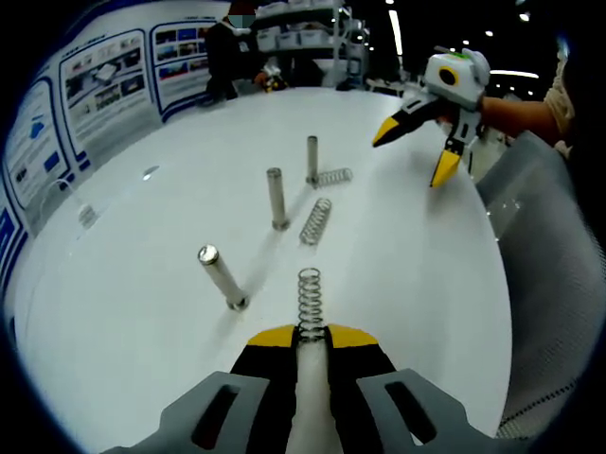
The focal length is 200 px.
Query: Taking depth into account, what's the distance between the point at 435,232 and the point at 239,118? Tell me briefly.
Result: Around 0.605 m, point to point.
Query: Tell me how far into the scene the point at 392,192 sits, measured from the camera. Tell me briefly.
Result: It's 0.228 m away.
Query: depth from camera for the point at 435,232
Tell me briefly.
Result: 0.181 m, roughly.
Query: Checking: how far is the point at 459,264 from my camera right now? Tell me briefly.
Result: About 0.150 m from the camera.
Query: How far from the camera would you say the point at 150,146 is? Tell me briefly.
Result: Around 0.471 m.
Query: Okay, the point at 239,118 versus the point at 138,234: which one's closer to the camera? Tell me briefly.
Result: Looks like the point at 138,234.
